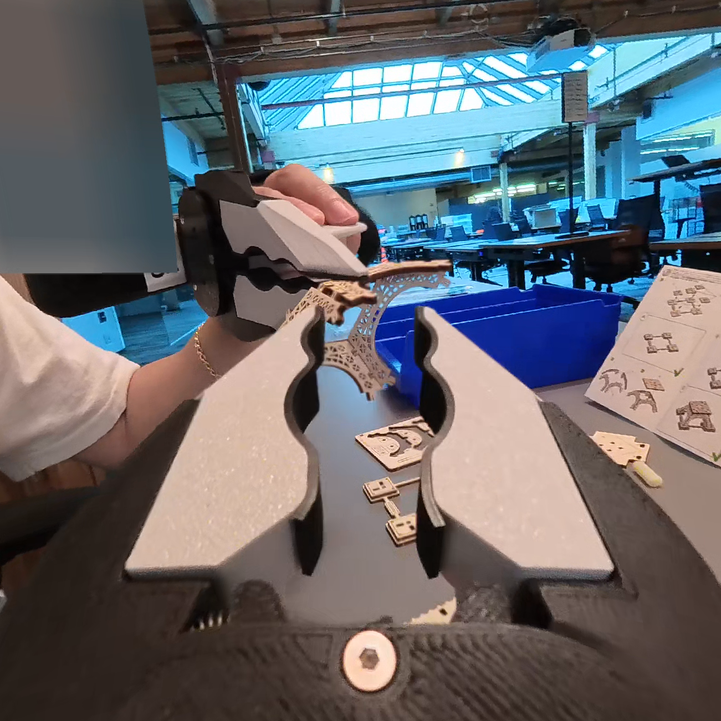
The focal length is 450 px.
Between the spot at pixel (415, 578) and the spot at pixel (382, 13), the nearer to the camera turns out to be the spot at pixel (415, 578).
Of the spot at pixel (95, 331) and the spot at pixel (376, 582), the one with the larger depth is the spot at pixel (95, 331).
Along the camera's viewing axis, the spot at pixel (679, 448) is 0.379 metres out.
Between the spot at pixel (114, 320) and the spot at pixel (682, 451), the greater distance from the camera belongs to the spot at pixel (114, 320).
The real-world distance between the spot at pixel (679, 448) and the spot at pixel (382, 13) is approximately 5.316 metres.
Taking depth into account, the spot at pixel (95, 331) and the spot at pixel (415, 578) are 5.081 metres apart.
